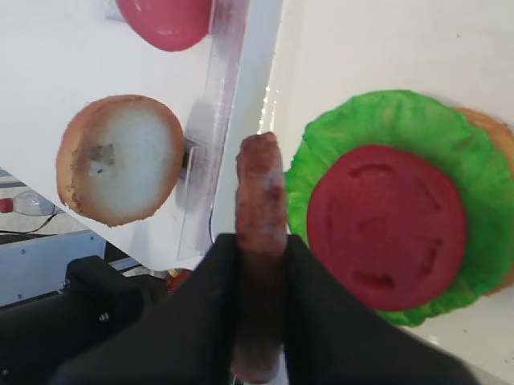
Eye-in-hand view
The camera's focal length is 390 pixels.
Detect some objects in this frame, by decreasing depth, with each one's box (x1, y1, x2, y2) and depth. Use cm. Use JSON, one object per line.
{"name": "clear plastic tray", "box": [0, 0, 250, 270], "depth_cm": 41.8}
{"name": "toy burger bun", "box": [56, 95, 186, 226], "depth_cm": 26.2}
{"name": "red toy tomato slice", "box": [117, 0, 212, 51], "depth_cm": 24.6}
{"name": "green toy lettuce", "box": [286, 91, 514, 326], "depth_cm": 19.7}
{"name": "red toy tomato slice", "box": [307, 145, 467, 310], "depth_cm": 19.6}

